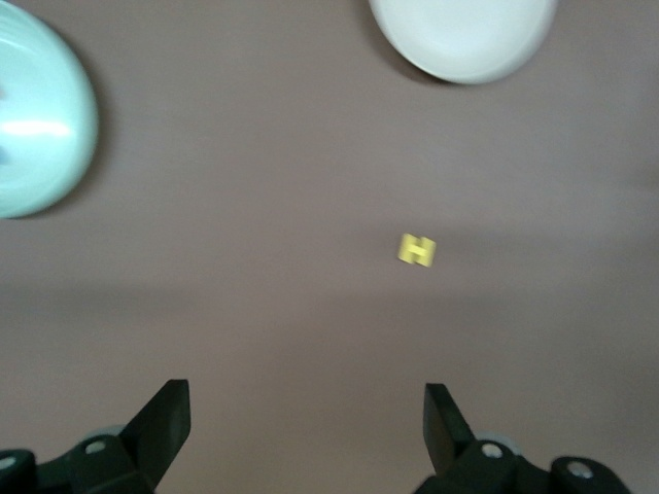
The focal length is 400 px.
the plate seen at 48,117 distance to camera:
0.387 m
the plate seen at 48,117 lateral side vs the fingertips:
Left
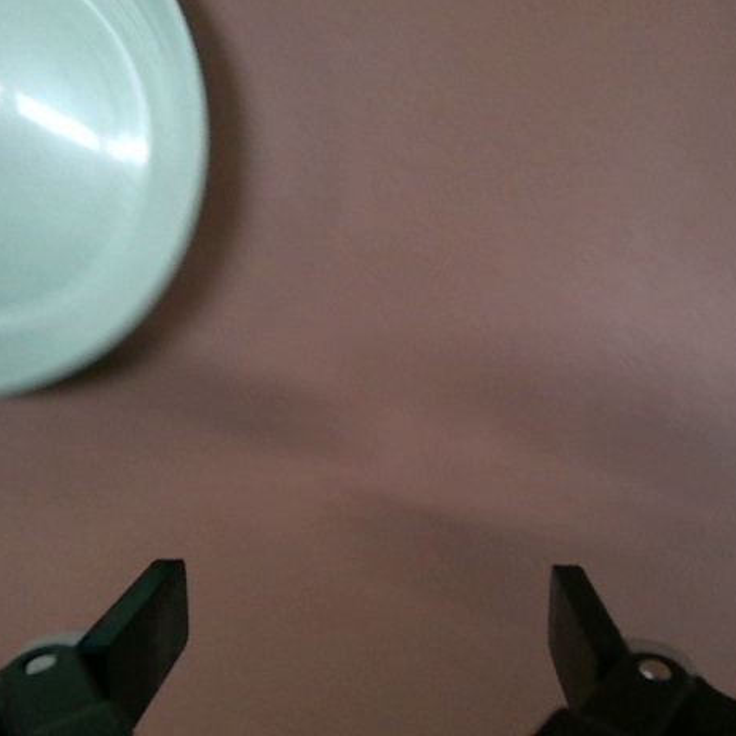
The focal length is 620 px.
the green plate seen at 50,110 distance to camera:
0.236 m
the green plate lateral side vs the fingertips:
Left
